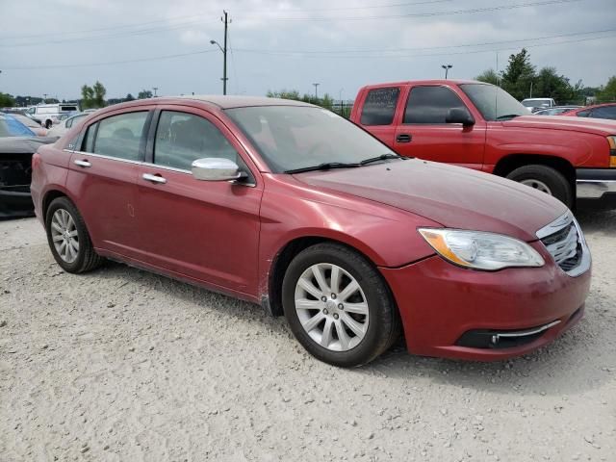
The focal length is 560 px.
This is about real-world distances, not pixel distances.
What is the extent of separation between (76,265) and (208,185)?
1.89 m

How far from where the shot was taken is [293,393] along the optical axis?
9.61 ft

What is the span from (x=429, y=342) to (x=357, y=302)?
1.42 feet

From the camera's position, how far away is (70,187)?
464cm

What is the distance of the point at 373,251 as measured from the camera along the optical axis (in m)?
2.87

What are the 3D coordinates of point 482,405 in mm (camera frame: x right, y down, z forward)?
(865, 865, 2799)

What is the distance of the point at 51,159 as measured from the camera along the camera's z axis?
490 cm

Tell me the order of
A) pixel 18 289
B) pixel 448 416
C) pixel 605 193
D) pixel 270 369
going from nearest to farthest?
pixel 448 416, pixel 270 369, pixel 18 289, pixel 605 193

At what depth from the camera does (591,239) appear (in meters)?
5.97

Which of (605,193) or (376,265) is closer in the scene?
(376,265)

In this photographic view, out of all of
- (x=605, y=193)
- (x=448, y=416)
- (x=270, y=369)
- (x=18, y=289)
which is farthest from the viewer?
(x=605, y=193)

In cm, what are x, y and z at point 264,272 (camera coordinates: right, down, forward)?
(-26, 25, 336)

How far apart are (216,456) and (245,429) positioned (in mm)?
225

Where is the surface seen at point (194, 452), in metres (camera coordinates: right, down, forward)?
(-0.49, 0.96, 2.45)

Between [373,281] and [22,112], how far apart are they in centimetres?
5023

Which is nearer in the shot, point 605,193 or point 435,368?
point 435,368

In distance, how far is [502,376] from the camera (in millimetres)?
3066

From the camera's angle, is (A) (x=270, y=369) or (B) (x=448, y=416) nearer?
(B) (x=448, y=416)

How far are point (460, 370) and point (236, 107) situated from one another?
224cm

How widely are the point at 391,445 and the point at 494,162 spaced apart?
4.68m

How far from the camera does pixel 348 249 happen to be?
301 cm

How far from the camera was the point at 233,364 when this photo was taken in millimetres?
3256

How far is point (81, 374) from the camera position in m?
3.13
